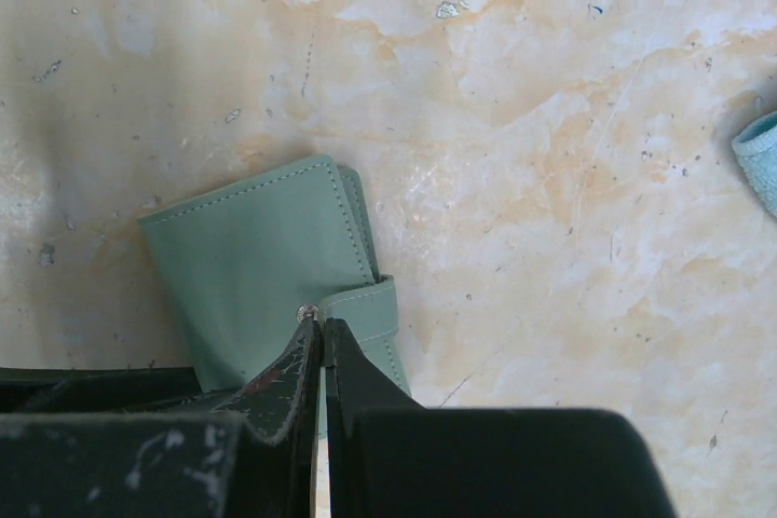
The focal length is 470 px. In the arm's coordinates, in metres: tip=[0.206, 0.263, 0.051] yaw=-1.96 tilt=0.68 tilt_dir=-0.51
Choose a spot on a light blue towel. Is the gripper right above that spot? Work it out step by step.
Light blue towel: at (766, 140)
Spot straight below the gripper: (321, 305)
Offset right in the image ≈ 0.171 m
Offset up in the image ≈ 0.062 m
Image right, in the arm's axes = (cos(yaw), sin(yaw)) = (cos(-1.96), sin(-1.96)) = (-0.379, -0.925)
Image up, in the arm's axes = (-sin(yaw), cos(yaw)) = (0.925, -0.379)
Move = offset right × image right + offset up × image up = 0.171 × (-0.379, -0.925) + 0.062 × (0.925, -0.379) = (-0.007, -0.182) m
Goal = tip + move = (0.206, 0.263) + (-0.007, -0.182) = (0.199, 0.081) m
Distance to move = √((-0.007)² + (-0.182)²) = 0.182 m
Lined up (within 0.02 m)? 0.182 ≥ 0.02, so no
